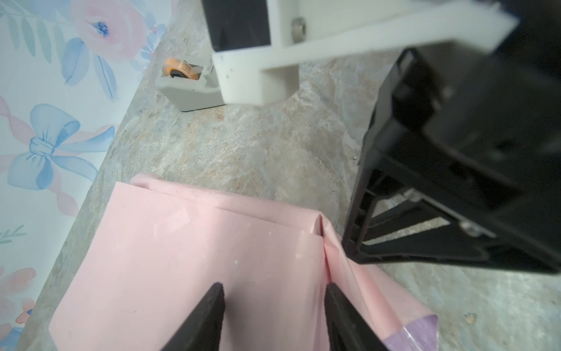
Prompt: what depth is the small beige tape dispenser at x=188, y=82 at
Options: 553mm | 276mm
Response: 276mm

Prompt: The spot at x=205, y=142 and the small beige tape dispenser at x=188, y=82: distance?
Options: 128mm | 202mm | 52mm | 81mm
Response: 81mm

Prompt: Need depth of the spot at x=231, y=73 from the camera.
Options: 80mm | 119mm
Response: 80mm

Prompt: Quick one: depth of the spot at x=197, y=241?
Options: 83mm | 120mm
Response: 120mm

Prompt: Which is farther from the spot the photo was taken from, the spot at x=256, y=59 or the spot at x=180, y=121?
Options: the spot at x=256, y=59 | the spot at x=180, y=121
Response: the spot at x=180, y=121

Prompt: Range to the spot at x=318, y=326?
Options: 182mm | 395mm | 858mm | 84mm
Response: 84mm

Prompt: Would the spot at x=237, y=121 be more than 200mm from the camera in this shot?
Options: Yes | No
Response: Yes

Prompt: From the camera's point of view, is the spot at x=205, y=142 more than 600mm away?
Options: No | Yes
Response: No

